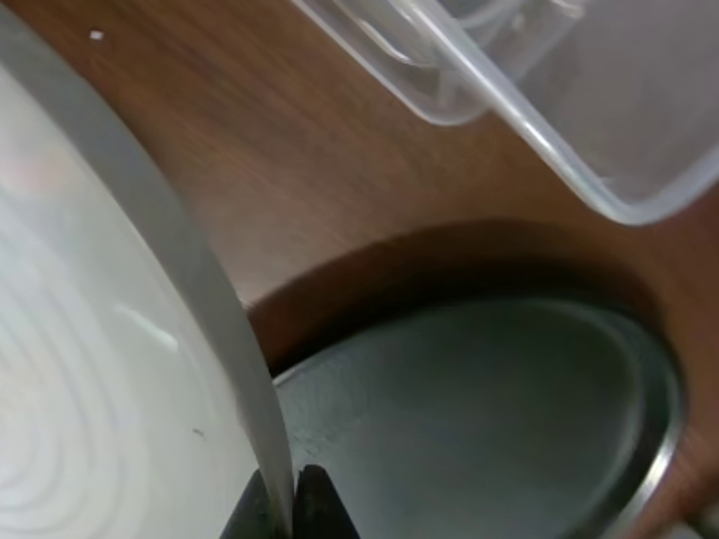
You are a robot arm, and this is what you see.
Q: Of the plate near (24, 325) and the spot at (500, 501), which is a longer way from the camera?
A: The spot at (500, 501).
Q: Of the spot at (295, 127) and the spot at (106, 19), which is a longer way from the camera?
A: The spot at (295, 127).
Q: Of the spot at (278, 58) and the spot at (409, 383), which is a longer way from the camera?
A: The spot at (409, 383).
Q: How distant is the plate near (24, 325) from the spot at (280, 238)?
A: About 14.9 cm.
Q: How far off is the spot at (280, 238) from whoever took this picture?
A: About 24.9 cm.
Q: Any idea how far the spot at (500, 501) is from the spot at (106, 19)?
A: About 38.1 cm.
Q: i need the depth for the spot at (249, 305)
A: About 26.1 cm.
Q: Distance of the spot at (249, 305) relative to the spot at (409, 383)?
A: About 10.5 cm.
